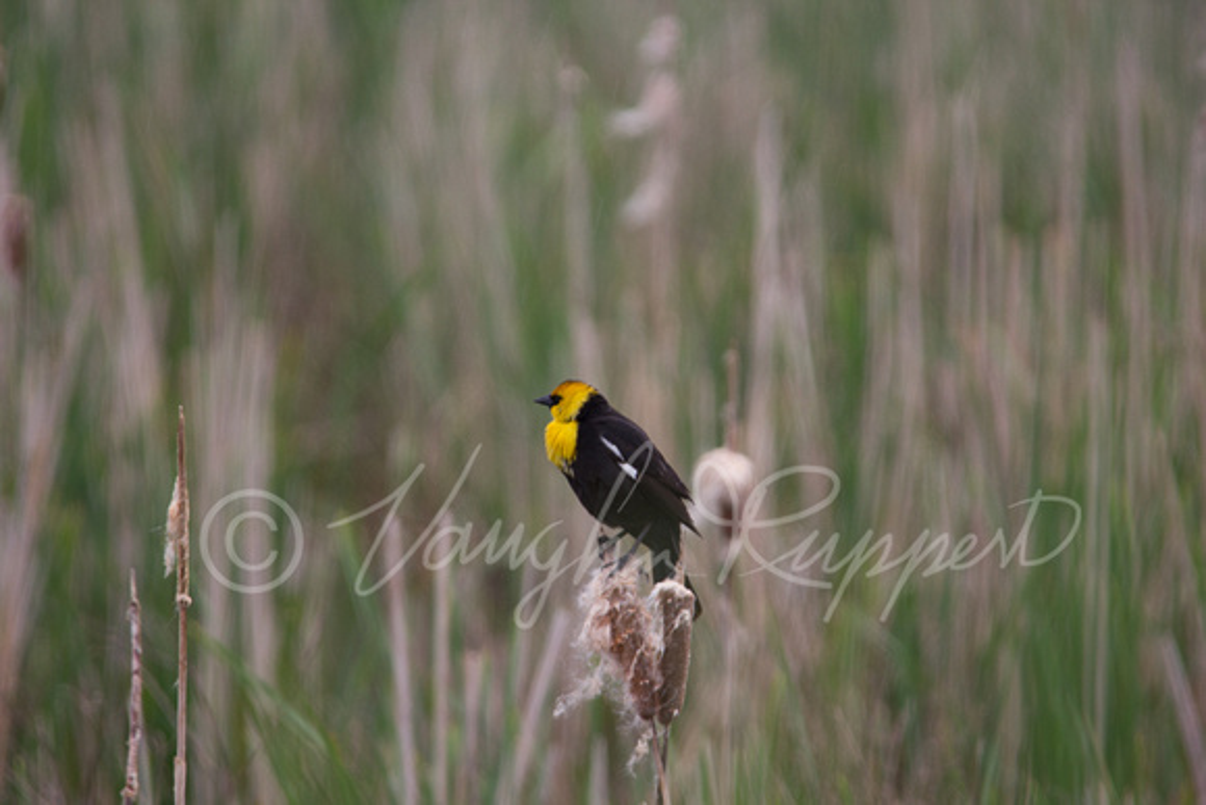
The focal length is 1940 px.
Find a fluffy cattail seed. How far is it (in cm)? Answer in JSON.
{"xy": [722, 487], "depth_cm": 195.9}
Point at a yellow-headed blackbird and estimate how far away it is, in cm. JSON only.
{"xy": [618, 473], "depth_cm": 162.2}
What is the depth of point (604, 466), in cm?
162.7
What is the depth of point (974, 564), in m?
2.89
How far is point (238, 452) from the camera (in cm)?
287.3
